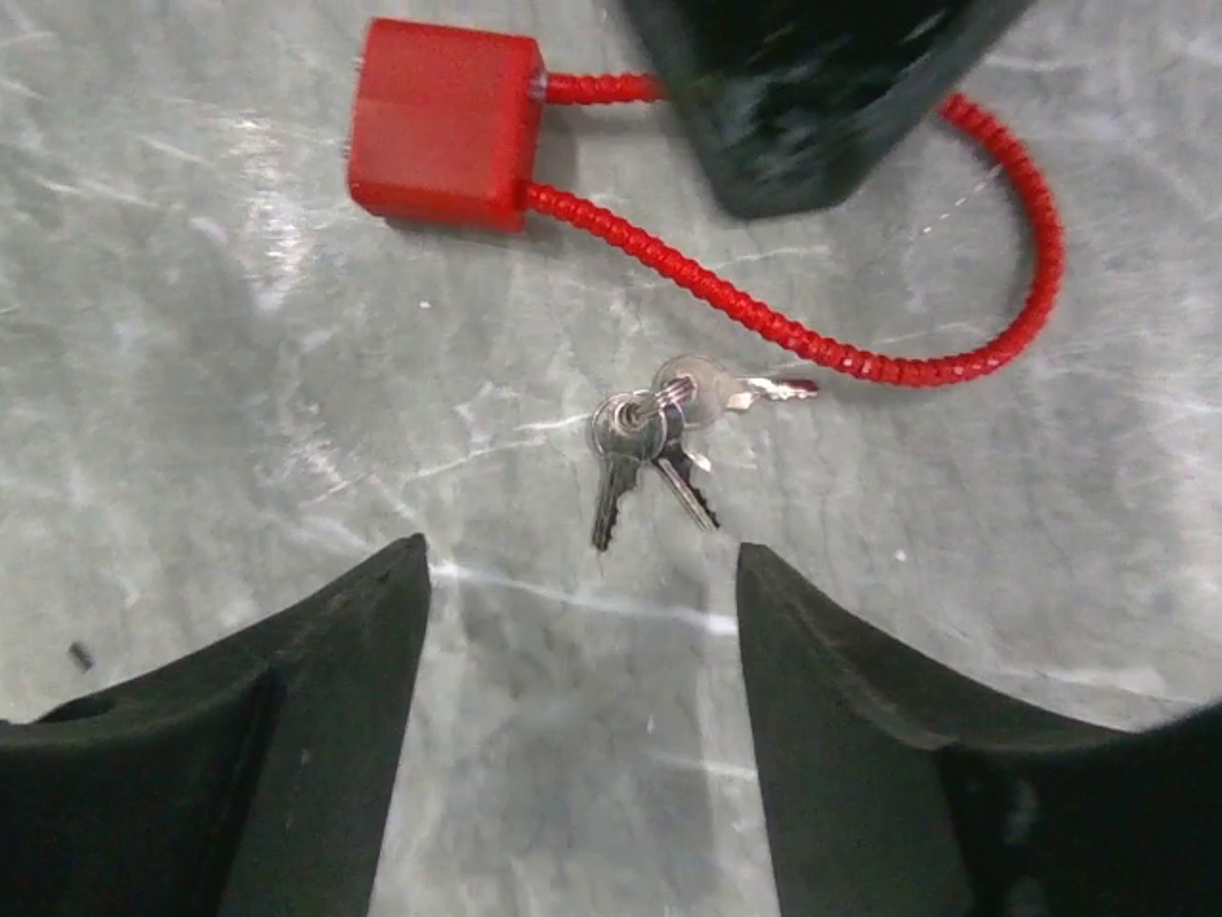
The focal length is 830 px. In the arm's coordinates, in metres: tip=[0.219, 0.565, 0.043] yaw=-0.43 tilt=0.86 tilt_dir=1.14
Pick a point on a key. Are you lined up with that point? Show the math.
Key: at (722, 392)
Where the gripper would land if it went straight down: (583, 544)
Gap right in the image ≈ 0.028 m
Gap up in the image ≈ 0.030 m
Image right, in the arm's axes = (cos(yaw), sin(yaw)) = (cos(-0.43), sin(-0.43)) = (0.909, -0.417)
Image up, in the arm's axes = (-sin(yaw), cos(yaw)) = (0.417, 0.909)
Move = gap right · image right + gap up · image up = 0.028 · (0.909, -0.417) + 0.030 · (0.417, 0.909) = (0.038, 0.016) m
Goal = tip + move = (0.219, 0.565) + (0.038, 0.016) = (0.257, 0.581) m
Length of the move = √(0.038² + 0.016²) = 0.041 m
Lined up (within 0.02 m)? 0.041 ≥ 0.02, so no
